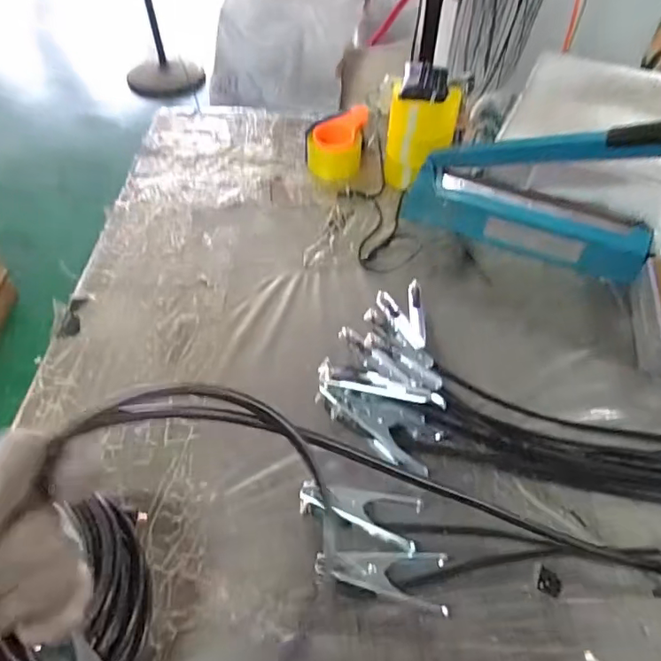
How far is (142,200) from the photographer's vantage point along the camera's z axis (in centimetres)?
95.0

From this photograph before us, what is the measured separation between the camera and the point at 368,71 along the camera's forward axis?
1.85m

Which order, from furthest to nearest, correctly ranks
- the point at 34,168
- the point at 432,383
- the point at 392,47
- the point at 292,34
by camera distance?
the point at 34,168, the point at 392,47, the point at 292,34, the point at 432,383

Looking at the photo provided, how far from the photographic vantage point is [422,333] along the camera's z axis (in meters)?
0.70

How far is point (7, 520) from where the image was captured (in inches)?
9.47

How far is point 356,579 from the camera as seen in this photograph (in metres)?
0.54

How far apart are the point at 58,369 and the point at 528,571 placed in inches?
25.11

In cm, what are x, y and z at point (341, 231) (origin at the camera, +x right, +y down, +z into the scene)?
(1.9, -16.9, 90.6)

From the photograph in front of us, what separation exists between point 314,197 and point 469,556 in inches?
25.69

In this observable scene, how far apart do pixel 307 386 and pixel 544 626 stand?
372mm

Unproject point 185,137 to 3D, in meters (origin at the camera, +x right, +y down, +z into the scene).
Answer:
(-0.294, -0.391, 1.072)

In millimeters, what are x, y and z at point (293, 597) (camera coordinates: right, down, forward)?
(-38, 276, 545)

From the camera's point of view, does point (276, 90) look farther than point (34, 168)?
No

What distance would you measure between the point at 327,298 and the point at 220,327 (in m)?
0.17

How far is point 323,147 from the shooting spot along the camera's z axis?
0.98 meters

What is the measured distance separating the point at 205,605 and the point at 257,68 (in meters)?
1.52

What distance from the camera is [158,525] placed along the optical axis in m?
0.59

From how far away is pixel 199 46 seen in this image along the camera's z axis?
8.238 feet

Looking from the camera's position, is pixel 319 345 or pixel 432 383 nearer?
pixel 432 383

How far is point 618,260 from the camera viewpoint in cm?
82.5

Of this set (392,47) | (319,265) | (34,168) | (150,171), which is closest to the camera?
(319,265)

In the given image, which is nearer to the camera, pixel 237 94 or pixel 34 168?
pixel 237 94

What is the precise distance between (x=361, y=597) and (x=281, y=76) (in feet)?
5.02
